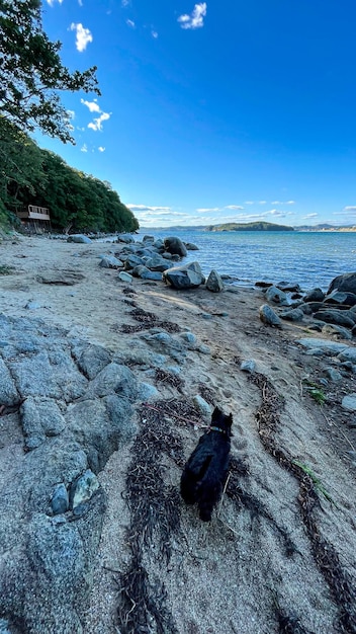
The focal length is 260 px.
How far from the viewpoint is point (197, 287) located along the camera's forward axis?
31.7 ft

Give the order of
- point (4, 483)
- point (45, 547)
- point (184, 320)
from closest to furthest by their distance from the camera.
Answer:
point (45, 547) → point (4, 483) → point (184, 320)

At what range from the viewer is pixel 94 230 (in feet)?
147

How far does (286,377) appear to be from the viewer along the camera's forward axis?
3.84 metres

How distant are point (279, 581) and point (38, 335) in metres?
3.13

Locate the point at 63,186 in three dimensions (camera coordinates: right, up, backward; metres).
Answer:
(-17.37, 19.67, -38.75)

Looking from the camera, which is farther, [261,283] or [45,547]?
[261,283]

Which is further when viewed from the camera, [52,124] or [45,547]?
[52,124]

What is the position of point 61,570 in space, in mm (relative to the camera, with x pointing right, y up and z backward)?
(-535, -1159, -1172)

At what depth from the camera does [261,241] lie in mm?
46844

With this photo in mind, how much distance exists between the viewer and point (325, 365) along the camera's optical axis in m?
4.41

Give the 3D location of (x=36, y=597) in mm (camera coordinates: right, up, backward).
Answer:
(-591, -1172, -1073)

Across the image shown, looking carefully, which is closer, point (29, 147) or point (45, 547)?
point (45, 547)

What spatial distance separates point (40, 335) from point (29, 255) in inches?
370

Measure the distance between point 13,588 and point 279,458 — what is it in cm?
199

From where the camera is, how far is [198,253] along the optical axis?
24.5 meters

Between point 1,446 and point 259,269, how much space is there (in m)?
16.0

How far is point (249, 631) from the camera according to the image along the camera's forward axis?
123 cm

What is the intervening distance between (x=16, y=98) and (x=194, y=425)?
1532cm

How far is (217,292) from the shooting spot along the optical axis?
937 cm

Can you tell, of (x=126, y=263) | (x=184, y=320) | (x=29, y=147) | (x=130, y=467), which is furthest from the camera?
(x=29, y=147)

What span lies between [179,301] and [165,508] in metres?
6.21

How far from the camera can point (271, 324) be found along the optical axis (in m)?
6.36
